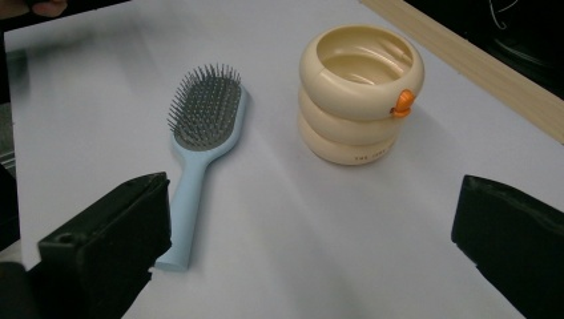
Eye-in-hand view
Q1. How much is the width of the cream ribbed holder located at (361, 63) in millimeters?
A1. 98 millimeters

